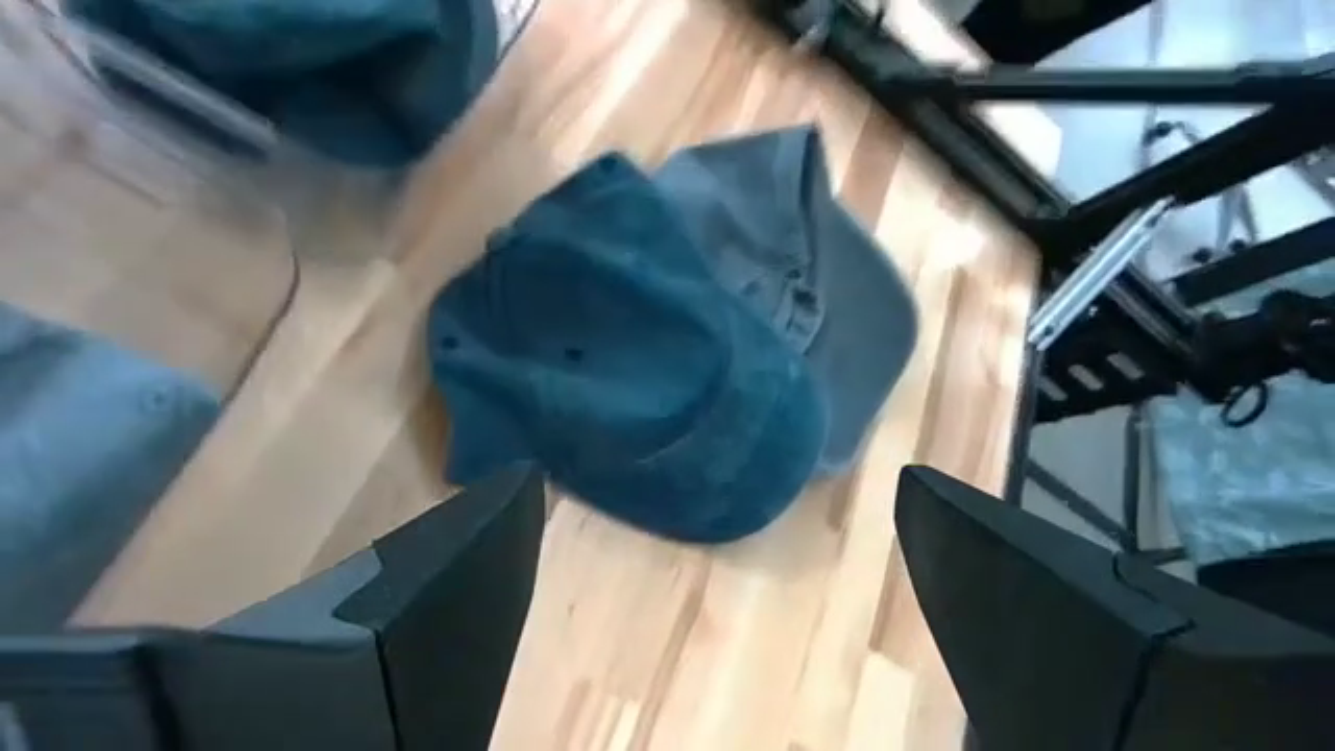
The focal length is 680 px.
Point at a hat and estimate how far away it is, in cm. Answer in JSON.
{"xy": [614, 374], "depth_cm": 34.9}
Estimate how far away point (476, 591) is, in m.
0.076
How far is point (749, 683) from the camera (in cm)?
38.5
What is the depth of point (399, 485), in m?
0.325
